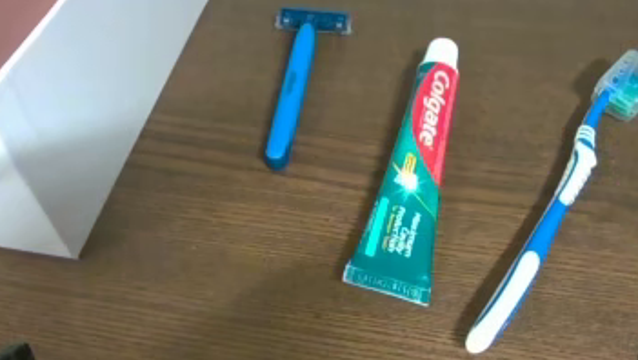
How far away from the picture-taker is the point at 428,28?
34.4 cm

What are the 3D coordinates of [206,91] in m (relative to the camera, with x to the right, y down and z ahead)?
(-0.060, -0.047, 0.313)

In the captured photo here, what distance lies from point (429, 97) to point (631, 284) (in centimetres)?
11.7

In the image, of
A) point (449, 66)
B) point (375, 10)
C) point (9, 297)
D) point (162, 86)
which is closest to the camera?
point (9, 297)

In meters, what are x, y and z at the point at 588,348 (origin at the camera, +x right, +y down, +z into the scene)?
(0.101, 0.063, 0.221)

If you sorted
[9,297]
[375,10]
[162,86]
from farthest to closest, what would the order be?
[375,10] > [162,86] > [9,297]

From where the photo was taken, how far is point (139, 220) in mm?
262

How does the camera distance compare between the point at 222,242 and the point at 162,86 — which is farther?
the point at 162,86

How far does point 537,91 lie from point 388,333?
0.525 feet

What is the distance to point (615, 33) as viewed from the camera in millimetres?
337

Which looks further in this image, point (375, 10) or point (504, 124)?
point (375, 10)

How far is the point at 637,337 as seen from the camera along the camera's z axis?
0.734ft

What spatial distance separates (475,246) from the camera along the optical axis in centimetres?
25.0

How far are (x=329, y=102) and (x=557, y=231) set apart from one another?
0.418ft

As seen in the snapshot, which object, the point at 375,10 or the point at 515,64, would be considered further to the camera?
the point at 375,10

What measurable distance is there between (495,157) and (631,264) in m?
0.075

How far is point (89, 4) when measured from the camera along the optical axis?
0.230 metres

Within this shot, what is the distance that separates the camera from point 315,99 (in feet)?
1.011

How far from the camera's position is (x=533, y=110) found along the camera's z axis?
11.81 inches

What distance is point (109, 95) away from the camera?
258 millimetres

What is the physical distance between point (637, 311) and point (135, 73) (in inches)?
9.44

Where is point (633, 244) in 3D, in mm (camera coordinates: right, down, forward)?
(134, 27, 249)

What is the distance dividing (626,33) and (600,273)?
16.8cm
